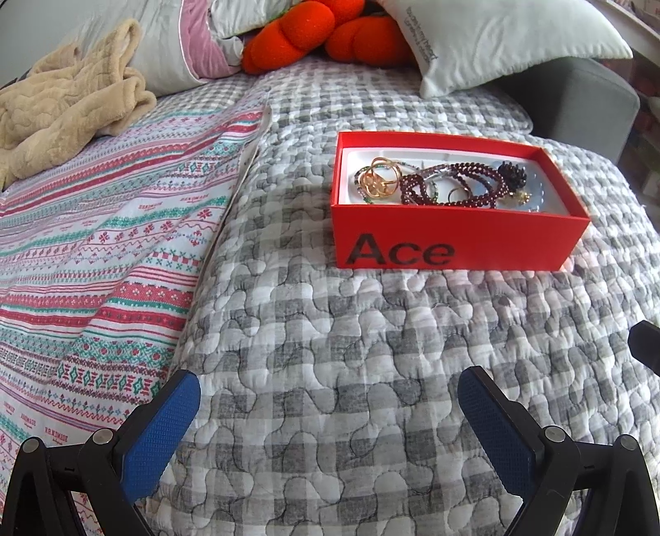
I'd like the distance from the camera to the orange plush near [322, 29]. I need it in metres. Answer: 0.512m from the camera.
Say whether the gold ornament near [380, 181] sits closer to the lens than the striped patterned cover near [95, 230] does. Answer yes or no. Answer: yes
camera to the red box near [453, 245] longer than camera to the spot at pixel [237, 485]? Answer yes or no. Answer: yes
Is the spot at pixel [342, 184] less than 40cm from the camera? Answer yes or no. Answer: yes
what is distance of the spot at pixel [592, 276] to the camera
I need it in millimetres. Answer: Roughly 186mm.
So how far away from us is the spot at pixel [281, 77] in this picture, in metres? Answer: Estimated at 0.549m.
